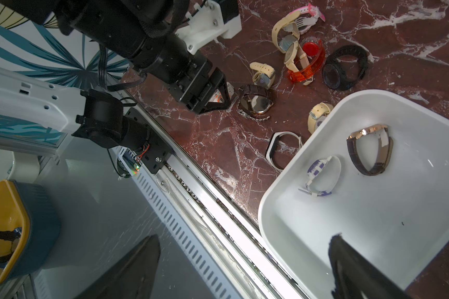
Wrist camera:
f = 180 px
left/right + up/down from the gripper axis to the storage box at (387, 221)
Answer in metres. Aligning the claw with the storage box at (387, 221) in the gripper's own frame takes 0.20 meters to the right and 0.11 meters down.
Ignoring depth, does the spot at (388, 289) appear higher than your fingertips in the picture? No.
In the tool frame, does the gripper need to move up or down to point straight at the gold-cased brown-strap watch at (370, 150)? The gripper should go down.
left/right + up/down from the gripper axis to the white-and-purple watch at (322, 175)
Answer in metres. It's 0.13 meters to the right and 0.08 meters down in the gripper's frame.
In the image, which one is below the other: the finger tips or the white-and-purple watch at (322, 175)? The finger tips appear below the white-and-purple watch at (322, 175) in the image.
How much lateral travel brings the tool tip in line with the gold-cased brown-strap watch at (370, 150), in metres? It comes to 0.20 meters to the right.
